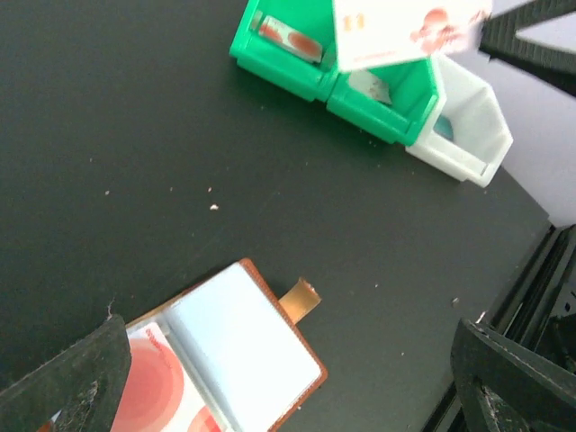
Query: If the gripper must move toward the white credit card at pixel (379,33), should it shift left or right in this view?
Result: Right.
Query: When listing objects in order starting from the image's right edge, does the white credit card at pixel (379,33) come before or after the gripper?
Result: Before.
